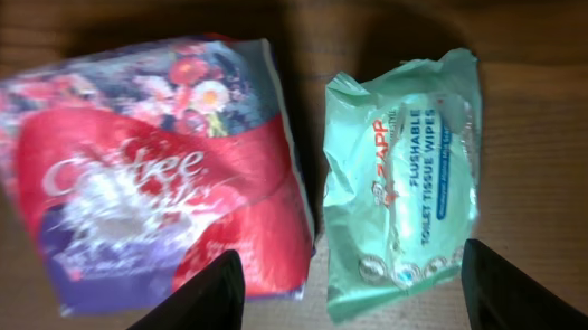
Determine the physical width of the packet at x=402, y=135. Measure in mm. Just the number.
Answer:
69
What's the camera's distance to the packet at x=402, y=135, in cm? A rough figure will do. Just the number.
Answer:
15
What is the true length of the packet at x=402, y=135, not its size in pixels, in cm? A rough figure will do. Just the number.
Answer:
11
